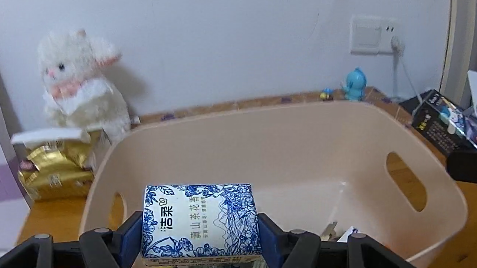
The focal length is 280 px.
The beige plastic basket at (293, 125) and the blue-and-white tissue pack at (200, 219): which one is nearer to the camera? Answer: the blue-and-white tissue pack
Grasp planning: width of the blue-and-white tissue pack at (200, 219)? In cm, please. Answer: 5.9 cm
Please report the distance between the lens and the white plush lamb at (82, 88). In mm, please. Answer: 409 mm
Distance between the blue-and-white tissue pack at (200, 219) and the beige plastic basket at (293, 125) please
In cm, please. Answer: 19.9 cm
